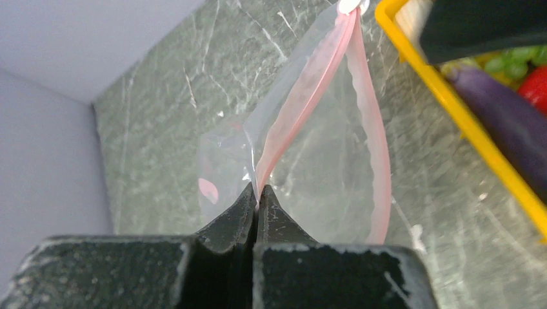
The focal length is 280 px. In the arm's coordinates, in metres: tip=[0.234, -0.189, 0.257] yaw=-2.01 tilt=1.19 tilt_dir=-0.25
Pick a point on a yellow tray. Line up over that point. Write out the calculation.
Yellow tray: at (500, 163)
Where the gripper would land: (348, 214)
Gap right in the picture ≈ 0.154 m
Gap up in the picture ≈ 0.040 m
Picture right, in the arm's axes = (cos(yaw), sin(yaw)) = (cos(-2.01), sin(-2.01)) = (-0.425, -0.905)
Picture up, in the arm's axes = (-sin(yaw), cos(yaw)) = (0.905, -0.425)
Move = gap right × picture right + gap up × picture up = 0.154 × (-0.425, -0.905) + 0.040 × (0.905, -0.425) = (-0.029, -0.156) m
New position = tip + move = (0.234, -0.189) + (-0.029, -0.156) = (0.205, -0.345) m
Distance to move = √((-0.029)² + (-0.156)²) = 0.159 m
Lined up before moving (within 0.02 m)? 0.159 ≥ 0.02, so no
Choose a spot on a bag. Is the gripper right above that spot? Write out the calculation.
Bag: at (310, 133)
Where the gripper would land: (348, 214)
Gap right in the picture ≈ -0.048 m
Gap up in the picture ≈ 0.120 m
Picture right, in the arm's axes = (cos(yaw), sin(yaw)) = (cos(-2.01), sin(-2.01)) = (-0.425, -0.905)
Picture up, in the arm's axes = (-sin(yaw), cos(yaw)) = (0.905, -0.425)
Move = gap right × picture right + gap up × picture up = -0.048 × (-0.425, -0.905) + 0.120 × (0.905, -0.425) = (0.129, -0.008) m
New position = tip + move = (0.234, -0.189) + (0.129, -0.008) = (0.363, -0.197) m
Distance to move = √(0.129² + (-0.008)²) = 0.129 m
Lined up (within 0.02 m)? 0.129 ≥ 0.02, so no
